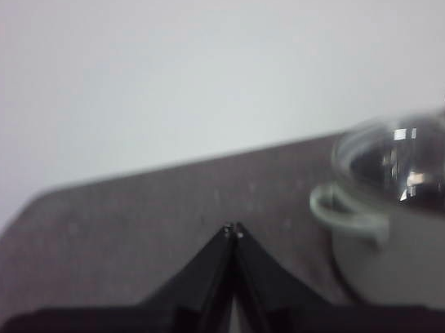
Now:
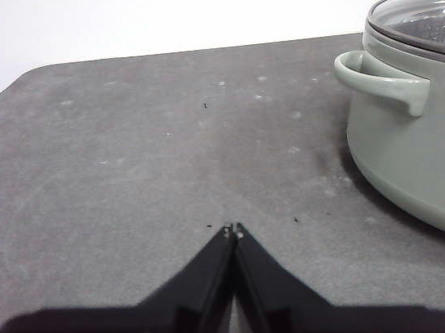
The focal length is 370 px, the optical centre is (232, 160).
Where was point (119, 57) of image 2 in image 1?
[120, 175]
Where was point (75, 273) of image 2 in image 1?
out of view
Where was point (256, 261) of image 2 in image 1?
on the gripper
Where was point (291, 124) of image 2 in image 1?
[283, 235]
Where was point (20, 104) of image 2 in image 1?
[29, 234]
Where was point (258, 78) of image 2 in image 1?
[249, 188]
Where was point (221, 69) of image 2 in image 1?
[215, 181]
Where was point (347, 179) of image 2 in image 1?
[339, 291]
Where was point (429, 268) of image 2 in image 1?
out of view
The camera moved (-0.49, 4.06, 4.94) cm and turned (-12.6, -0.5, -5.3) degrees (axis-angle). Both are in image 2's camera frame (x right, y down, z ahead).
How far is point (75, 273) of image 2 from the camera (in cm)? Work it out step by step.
In image 1: out of view, so can't triangulate
Estimated depth ~ 28.1 cm
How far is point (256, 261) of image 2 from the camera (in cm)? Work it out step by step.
In image 1: it moves with the camera, so can't triangulate
Estimated depth ~ 9.9 cm
